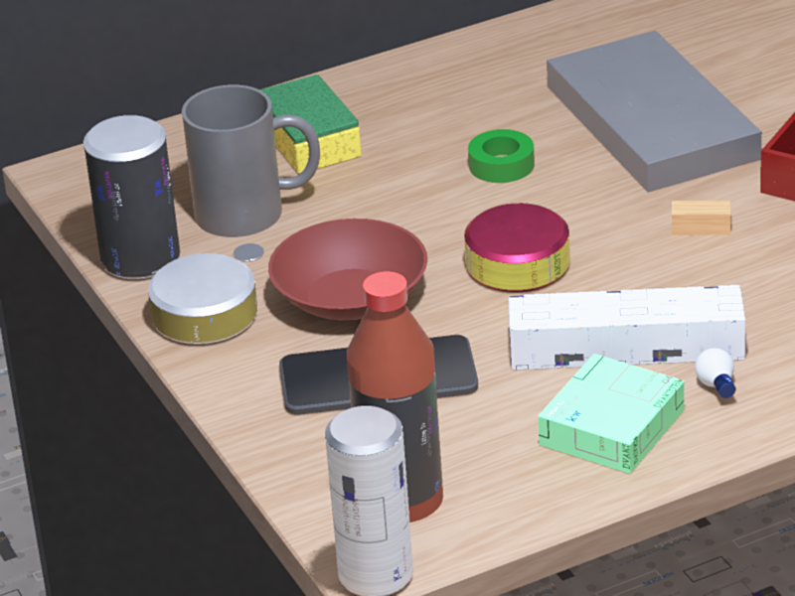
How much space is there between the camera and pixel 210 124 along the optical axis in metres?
2.443

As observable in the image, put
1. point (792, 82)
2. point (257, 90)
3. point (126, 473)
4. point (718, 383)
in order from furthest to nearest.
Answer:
point (126, 473)
point (792, 82)
point (257, 90)
point (718, 383)

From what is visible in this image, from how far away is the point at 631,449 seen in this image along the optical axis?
2127 mm

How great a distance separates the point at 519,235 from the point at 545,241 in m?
0.023

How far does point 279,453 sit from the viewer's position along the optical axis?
7.168ft

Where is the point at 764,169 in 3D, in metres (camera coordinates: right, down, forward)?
(0.304, -0.107, 2.420)

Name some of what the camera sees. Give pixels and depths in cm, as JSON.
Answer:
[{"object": "can", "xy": [203, 299], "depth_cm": 229.6}]

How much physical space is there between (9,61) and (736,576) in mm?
1026

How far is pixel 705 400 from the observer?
86.83 inches

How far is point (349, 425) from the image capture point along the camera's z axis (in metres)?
1.986

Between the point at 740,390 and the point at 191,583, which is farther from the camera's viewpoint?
the point at 191,583

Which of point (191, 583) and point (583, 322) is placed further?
point (191, 583)

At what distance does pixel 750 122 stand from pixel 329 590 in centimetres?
65.0

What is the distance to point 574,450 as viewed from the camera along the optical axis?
7.072ft

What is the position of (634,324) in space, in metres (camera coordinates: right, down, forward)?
(0.181, 0.020, 2.226)

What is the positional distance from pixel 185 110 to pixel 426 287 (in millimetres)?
251

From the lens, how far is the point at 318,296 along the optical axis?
2344 millimetres

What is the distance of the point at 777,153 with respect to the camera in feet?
7.895
